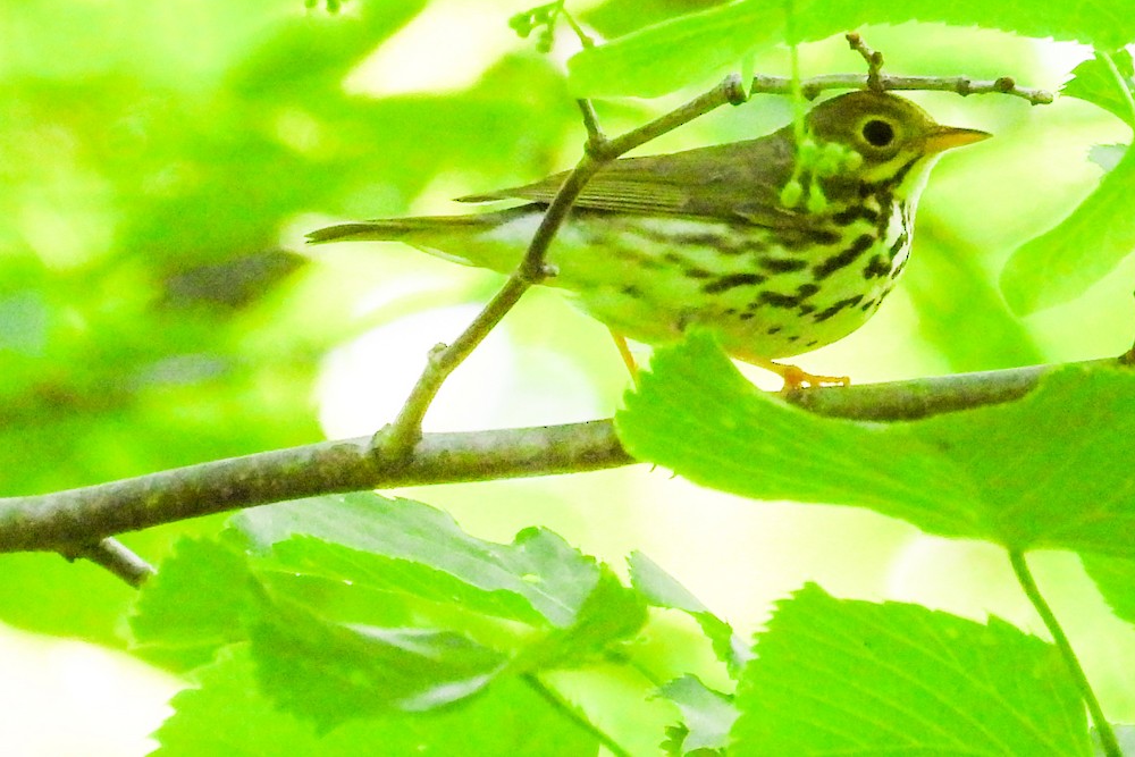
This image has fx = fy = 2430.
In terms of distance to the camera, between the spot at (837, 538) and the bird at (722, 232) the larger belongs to the spot at (837, 538).
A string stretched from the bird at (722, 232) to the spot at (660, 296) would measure 1.8cm.
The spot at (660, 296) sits 47.5cm from the camera.
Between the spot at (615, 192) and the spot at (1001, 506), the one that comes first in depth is the spot at (1001, 506).
